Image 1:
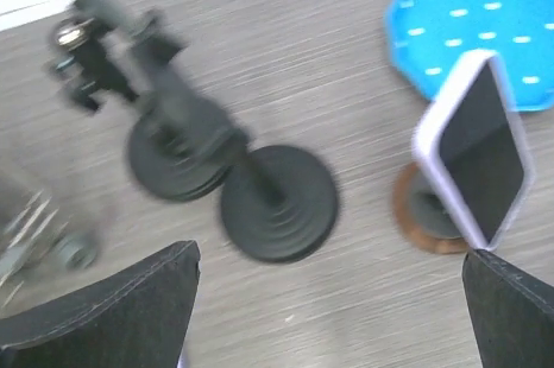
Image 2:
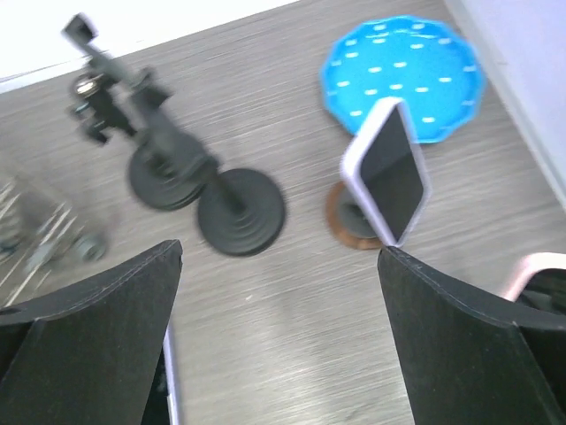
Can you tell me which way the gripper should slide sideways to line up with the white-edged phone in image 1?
right
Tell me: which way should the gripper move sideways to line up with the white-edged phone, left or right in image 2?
right
